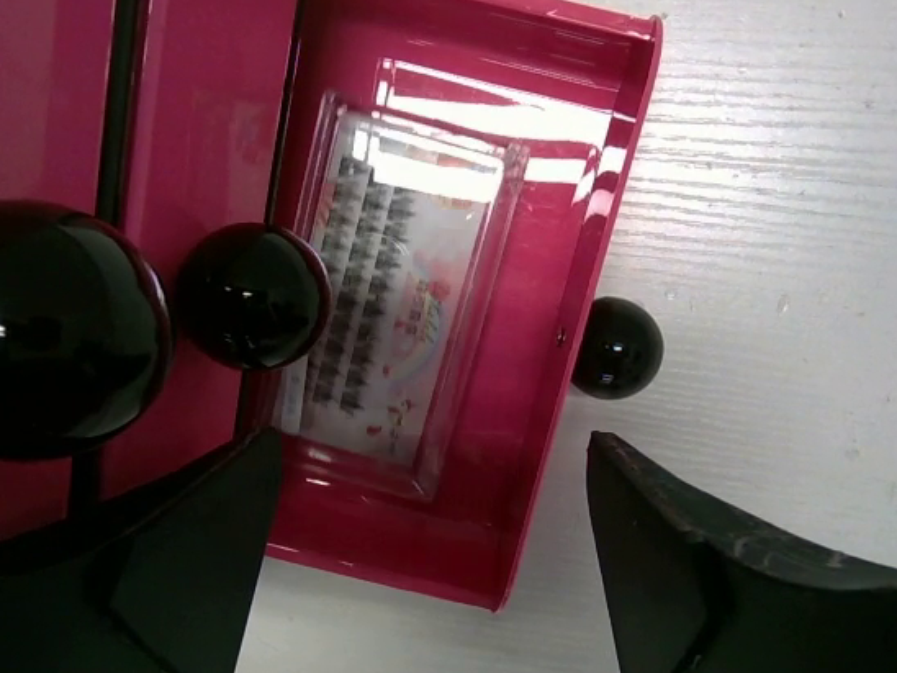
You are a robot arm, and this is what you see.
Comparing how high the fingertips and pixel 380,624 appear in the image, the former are higher.
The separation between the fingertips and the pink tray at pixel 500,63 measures 11.9 cm.
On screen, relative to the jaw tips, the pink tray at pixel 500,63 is higher.
